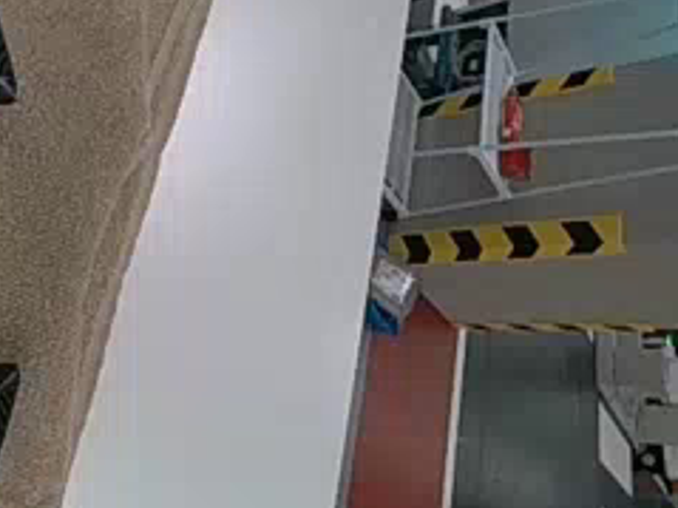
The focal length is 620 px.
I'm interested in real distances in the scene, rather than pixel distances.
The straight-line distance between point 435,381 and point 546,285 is 2.3 feet.
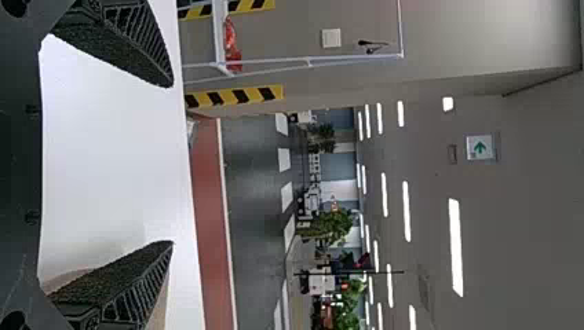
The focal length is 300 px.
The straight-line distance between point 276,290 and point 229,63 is 15.2 feet.
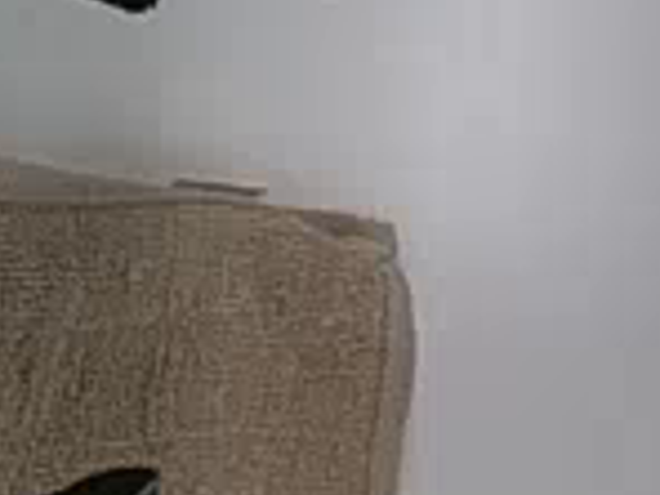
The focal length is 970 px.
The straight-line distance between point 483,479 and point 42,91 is 0.5 feet.
